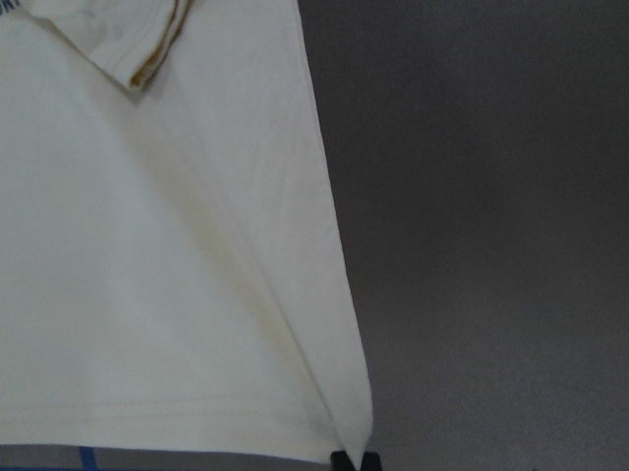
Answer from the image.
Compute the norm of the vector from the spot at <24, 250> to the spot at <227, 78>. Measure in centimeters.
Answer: 16.2
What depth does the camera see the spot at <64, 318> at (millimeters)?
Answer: 262
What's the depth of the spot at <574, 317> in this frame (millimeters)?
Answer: 221
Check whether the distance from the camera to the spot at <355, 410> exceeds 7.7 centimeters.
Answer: yes
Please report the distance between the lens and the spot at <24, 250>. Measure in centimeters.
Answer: 27.3
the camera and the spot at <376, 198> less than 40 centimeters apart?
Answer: yes
